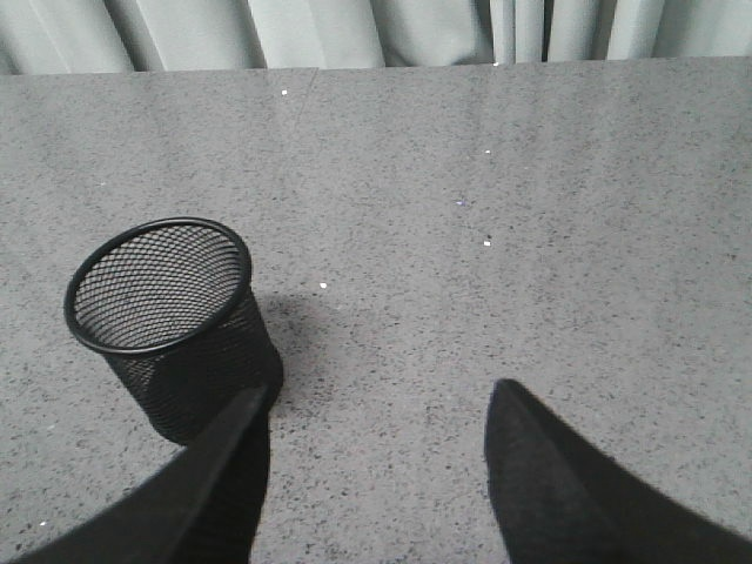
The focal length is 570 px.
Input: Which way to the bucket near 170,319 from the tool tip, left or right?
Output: Left
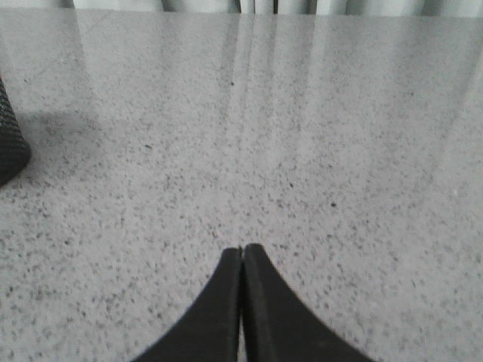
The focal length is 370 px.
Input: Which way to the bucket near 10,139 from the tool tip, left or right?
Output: Left
